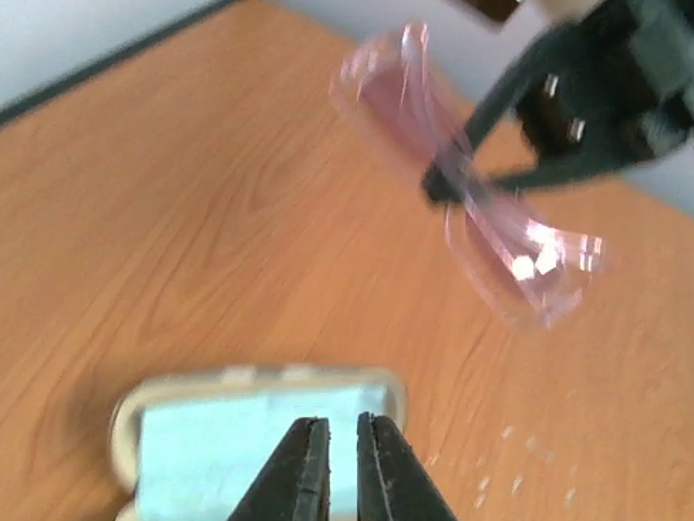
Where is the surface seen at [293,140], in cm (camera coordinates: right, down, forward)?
(-5.0, -11.2, 51.8)

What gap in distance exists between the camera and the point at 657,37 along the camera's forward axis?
0.658 feet

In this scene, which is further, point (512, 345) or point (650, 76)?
point (512, 345)

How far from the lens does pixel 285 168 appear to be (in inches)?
19.18

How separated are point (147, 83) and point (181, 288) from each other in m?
0.238

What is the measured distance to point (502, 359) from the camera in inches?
16.65

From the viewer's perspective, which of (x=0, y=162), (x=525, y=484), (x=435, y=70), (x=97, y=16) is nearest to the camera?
(x=525, y=484)

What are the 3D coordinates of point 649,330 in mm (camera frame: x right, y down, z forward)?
(271, 63, 503)

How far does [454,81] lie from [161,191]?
0.458 metres

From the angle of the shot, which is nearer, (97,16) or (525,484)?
(525,484)

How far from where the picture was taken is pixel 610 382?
44.5cm

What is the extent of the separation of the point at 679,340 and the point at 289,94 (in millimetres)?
439

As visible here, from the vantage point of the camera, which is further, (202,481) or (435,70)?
(435,70)

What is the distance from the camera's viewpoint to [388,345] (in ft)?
1.302

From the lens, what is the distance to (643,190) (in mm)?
728

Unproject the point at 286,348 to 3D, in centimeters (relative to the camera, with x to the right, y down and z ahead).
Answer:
(-4.0, 5.7, 36.7)

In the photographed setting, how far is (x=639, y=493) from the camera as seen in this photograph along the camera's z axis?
383 millimetres

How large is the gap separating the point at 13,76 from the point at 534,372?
1.562 feet

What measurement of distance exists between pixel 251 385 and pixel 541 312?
0.487ft

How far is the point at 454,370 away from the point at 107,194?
0.927ft

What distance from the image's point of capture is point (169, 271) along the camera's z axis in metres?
0.377

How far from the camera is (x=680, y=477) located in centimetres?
40.4

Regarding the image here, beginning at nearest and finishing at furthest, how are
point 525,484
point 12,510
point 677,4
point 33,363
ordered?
point 677,4 → point 12,510 → point 33,363 → point 525,484
